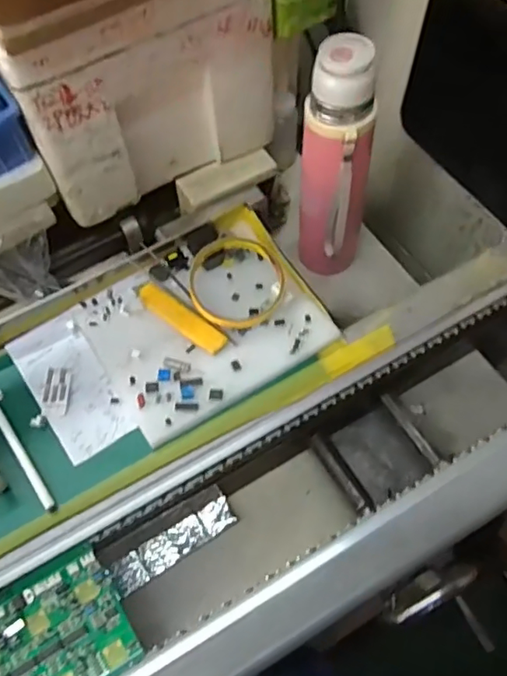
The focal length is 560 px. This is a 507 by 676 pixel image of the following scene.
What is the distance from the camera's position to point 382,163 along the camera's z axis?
0.77 metres

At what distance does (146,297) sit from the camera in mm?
509

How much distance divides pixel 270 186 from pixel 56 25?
29.9 centimetres

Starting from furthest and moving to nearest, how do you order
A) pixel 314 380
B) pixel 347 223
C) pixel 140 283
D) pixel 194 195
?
pixel 194 195 > pixel 347 223 > pixel 140 283 > pixel 314 380

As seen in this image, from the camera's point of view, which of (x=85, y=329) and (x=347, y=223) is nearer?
(x=85, y=329)

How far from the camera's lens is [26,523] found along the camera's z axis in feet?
1.36

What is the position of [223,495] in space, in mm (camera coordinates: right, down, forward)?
(-29, 154, 527)

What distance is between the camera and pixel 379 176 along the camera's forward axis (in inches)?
30.93

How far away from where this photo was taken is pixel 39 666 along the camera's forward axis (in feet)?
1.23

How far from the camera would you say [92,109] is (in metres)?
0.53

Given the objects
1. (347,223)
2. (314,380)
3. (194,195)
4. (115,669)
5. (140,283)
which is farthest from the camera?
(194,195)

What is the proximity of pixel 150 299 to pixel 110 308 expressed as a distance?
3.7cm

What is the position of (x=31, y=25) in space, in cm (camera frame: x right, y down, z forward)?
(-17.2, -24.0, 45.5)

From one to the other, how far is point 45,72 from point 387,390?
16.56 inches

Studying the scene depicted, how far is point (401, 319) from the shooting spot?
1.654 feet

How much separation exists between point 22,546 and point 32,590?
3.4 centimetres

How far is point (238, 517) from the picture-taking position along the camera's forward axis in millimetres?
527

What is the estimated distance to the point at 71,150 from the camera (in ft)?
1.80

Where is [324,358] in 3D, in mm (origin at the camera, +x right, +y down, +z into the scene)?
(62, 18, 484)

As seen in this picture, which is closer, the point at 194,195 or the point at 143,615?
the point at 143,615

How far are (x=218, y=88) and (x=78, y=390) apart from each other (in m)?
0.34

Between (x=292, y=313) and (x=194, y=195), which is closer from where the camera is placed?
(x=292, y=313)

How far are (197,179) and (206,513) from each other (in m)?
0.38
